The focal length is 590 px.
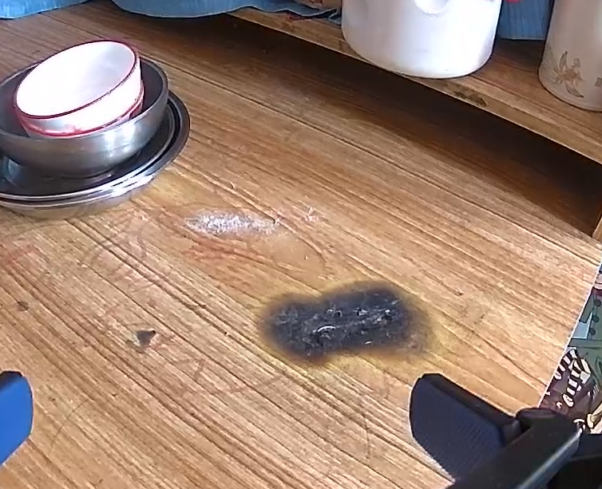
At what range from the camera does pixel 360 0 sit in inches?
14.65

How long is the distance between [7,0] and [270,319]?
0.533 metres

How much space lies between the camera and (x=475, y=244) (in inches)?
14.72

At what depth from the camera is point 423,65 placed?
1.235ft

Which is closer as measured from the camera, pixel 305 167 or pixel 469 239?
pixel 469 239

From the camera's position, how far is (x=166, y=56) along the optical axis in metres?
0.534

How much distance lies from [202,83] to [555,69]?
0.964 feet

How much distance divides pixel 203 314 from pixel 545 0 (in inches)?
12.60

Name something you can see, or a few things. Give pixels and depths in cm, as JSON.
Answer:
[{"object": "wooden bench", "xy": [54, 320], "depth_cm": 30.0}, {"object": "raised wooden shelf", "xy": [533, 100], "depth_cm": 38.2}, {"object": "cream flask", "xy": [593, 26], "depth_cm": 33.9}, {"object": "steel bowl", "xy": [81, 145], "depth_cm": 33.4}]

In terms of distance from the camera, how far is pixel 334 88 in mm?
508

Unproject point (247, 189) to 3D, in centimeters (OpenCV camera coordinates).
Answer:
(-3.6, -3.7, 39.6)

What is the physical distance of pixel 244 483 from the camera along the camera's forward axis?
24.5 cm

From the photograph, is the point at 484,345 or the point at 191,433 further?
the point at 484,345

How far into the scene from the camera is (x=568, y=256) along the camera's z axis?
372 mm

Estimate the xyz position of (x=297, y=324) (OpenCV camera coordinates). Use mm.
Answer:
(-2, 43, 315)

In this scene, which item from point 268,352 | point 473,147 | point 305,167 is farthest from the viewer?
point 473,147

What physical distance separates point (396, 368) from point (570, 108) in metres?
0.227

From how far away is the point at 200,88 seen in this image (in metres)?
0.492
